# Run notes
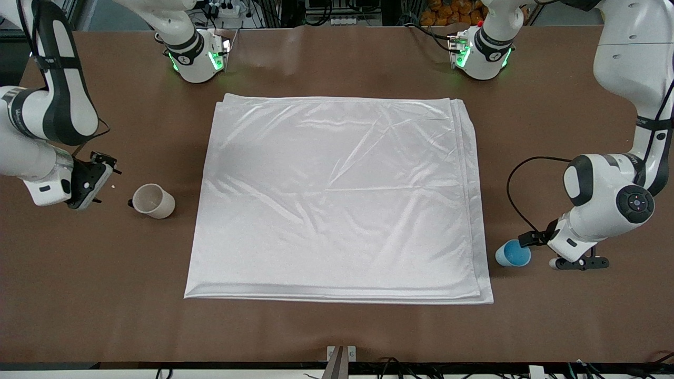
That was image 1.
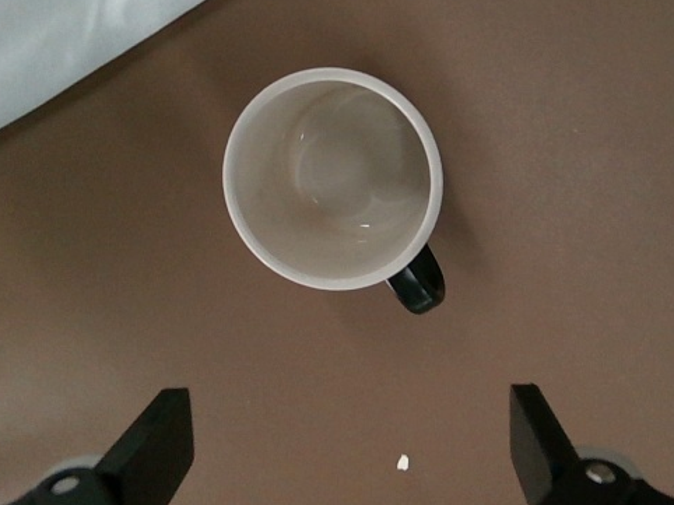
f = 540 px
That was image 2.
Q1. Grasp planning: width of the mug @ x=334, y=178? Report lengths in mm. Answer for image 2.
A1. 97

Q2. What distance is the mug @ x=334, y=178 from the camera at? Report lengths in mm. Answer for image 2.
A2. 318

